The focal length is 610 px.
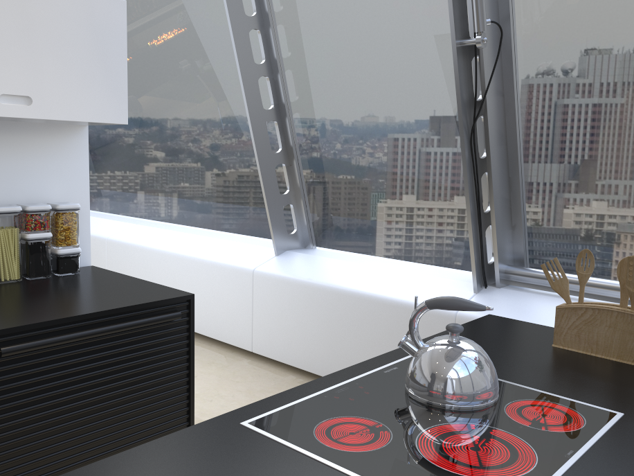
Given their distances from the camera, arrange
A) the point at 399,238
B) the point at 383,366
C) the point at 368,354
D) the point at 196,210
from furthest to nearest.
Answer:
the point at 196,210
the point at 399,238
the point at 368,354
the point at 383,366

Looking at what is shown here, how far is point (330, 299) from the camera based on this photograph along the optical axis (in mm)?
3700

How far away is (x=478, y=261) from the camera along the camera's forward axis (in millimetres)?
3239

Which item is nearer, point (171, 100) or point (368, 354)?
point (368, 354)

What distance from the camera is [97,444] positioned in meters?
2.19

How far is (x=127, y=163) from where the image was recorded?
579 cm

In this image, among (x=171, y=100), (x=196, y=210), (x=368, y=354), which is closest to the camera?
(x=368, y=354)

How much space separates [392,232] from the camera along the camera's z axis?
3917 mm

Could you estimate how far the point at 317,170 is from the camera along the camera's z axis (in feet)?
13.7

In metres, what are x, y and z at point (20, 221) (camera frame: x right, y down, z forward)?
(-1.25, -0.07, 2.59)

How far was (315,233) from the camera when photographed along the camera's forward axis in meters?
4.40

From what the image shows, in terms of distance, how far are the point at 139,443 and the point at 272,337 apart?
5.92 feet

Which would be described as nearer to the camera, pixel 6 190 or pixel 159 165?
pixel 6 190

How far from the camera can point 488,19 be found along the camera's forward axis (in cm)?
277

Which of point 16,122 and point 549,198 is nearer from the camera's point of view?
point 16,122

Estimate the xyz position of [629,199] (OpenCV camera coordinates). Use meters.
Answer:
(1.47, -0.18, 2.88)

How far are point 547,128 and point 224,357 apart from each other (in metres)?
2.57

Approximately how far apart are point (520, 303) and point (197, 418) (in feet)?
5.87

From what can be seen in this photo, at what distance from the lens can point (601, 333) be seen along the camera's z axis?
69.6 inches

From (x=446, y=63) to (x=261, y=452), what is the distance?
2.59 metres

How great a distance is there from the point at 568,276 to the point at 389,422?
83.4 inches

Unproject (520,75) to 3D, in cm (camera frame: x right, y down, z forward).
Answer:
(100, -80, 301)

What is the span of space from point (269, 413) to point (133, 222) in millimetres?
4822
